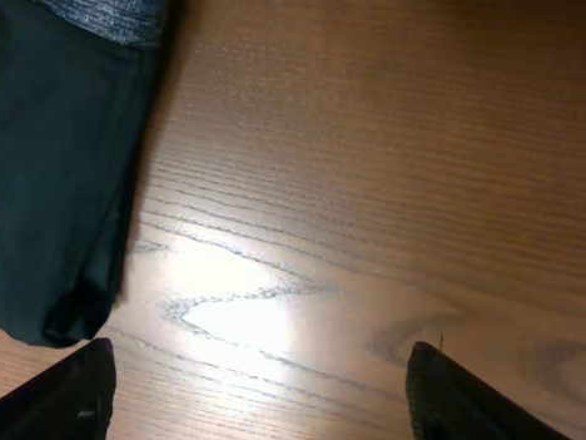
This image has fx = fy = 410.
Which side edge, right or left, would the dark cloth at pixel (8, 95) leave the frame through if it took the shortest horizontal path out?
A) right
B) left
B
A stop to keep the heather-grey waistband at pixel (124, 20) from being dragged toward the gripper should go on which side of the heather-grey waistband at pixel (124, 20), left or right, in the camera's view?
A) left
B) right
B
